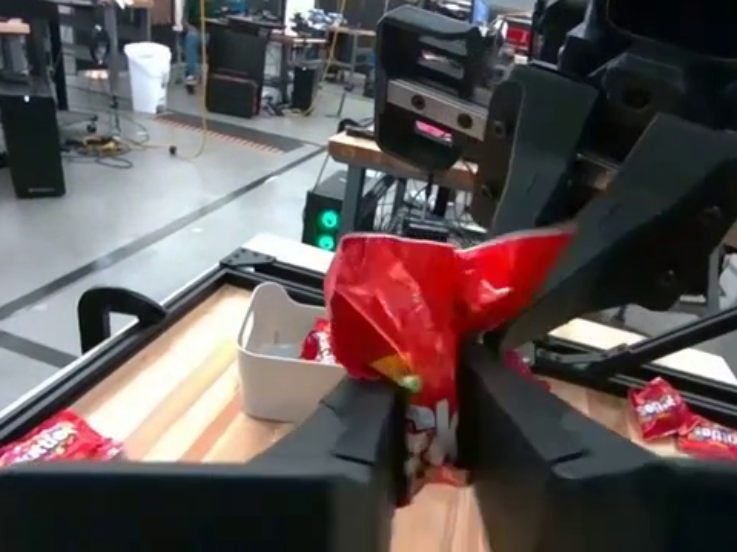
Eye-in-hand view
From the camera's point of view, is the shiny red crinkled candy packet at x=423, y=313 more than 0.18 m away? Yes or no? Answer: No
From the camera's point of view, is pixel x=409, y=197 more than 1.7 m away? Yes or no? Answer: Yes
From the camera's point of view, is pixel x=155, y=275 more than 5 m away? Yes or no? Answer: No
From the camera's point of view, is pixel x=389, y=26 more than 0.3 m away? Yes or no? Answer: No
